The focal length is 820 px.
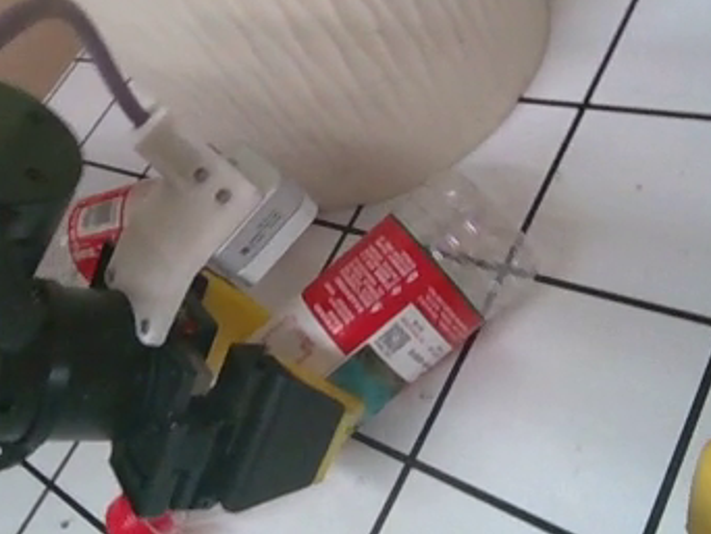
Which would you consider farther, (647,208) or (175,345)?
(647,208)

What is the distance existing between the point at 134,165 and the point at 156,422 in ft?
1.14

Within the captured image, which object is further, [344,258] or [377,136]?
[377,136]

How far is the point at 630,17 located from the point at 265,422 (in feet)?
0.98

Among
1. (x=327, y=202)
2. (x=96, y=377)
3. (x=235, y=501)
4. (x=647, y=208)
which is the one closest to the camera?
(x=96, y=377)

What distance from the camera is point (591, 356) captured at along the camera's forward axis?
35.8cm

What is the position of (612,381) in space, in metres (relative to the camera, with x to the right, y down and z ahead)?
(0.103, 0.045, 0.349)

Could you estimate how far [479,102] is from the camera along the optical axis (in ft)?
1.40

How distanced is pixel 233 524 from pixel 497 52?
0.27 meters

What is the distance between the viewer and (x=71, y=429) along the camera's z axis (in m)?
0.28

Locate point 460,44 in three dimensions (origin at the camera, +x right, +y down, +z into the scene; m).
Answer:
(0.051, -0.108, 0.396)

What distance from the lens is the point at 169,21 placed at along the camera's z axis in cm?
34.1

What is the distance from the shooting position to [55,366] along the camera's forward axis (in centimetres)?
26.8

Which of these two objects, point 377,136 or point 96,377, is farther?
point 377,136

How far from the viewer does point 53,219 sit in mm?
221

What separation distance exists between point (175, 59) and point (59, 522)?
10.28 inches

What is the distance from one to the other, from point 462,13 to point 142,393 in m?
0.23

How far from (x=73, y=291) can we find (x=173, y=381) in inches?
1.88

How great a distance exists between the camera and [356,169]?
434 mm

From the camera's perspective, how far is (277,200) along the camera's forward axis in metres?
0.29

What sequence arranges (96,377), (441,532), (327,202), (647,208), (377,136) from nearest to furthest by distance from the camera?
(96,377), (441,532), (647,208), (377,136), (327,202)

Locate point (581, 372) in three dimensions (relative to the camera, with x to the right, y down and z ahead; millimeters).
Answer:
(93, 43, 357)

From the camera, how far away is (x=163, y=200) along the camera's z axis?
0.29 m
